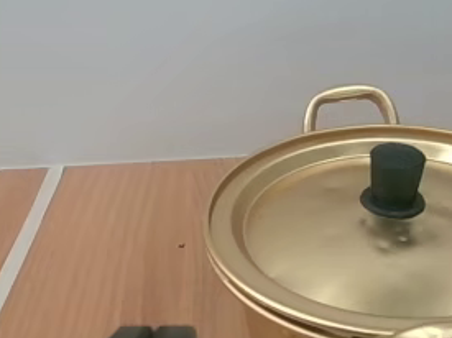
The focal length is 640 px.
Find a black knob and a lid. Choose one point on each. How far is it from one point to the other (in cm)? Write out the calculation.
Black knob: pixel (396, 163), depth ≈ 26.5 cm
Lid: pixel (378, 228), depth ≈ 26.6 cm
Gap in the image plane ≈ 2.8 cm
Depth gap = 26.6 - 26.5 = 0.1 cm
Straight-line distance = √(gap in the image plane² + depth gap²) = √(2.8² + 0.1²) = 2.8 cm
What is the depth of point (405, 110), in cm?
47.8
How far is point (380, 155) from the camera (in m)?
0.271
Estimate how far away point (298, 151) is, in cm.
34.0
